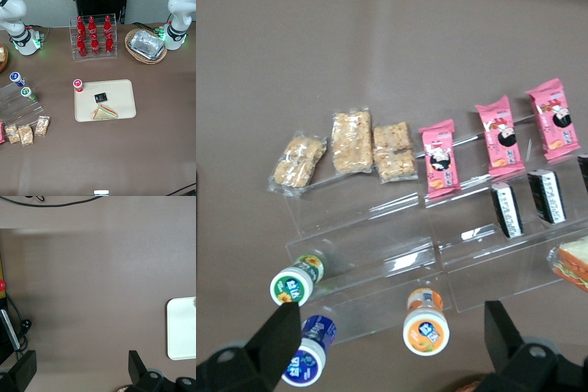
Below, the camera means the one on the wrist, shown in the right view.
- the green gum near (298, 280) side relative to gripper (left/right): left
